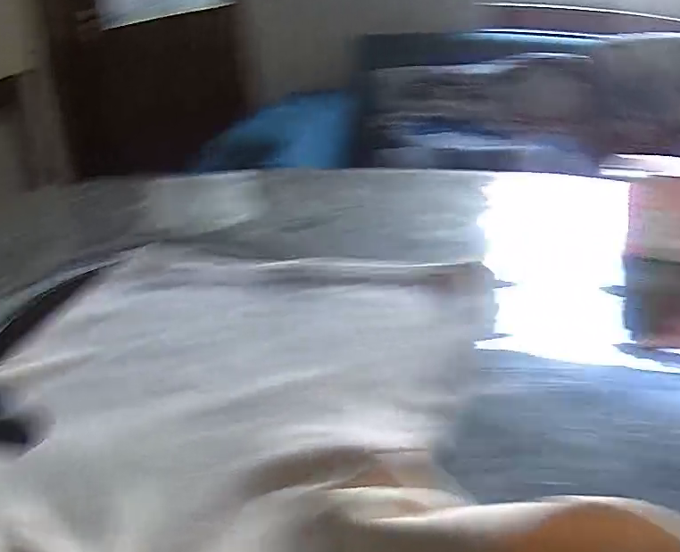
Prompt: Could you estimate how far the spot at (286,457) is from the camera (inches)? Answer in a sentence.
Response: From where the picture was taken, the spot at (286,457) is about 10.9in away.

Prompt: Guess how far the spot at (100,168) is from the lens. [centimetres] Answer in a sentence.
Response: Measured from the camera, the spot at (100,168) is 262.1cm away.

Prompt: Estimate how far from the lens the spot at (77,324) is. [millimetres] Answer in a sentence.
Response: The depth of the spot at (77,324) is 431mm.

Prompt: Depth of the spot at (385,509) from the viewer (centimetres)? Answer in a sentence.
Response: The estimated depth of the spot at (385,509) from the camera is 21.5cm.

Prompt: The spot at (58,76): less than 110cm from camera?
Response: No

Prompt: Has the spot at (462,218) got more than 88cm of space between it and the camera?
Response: No

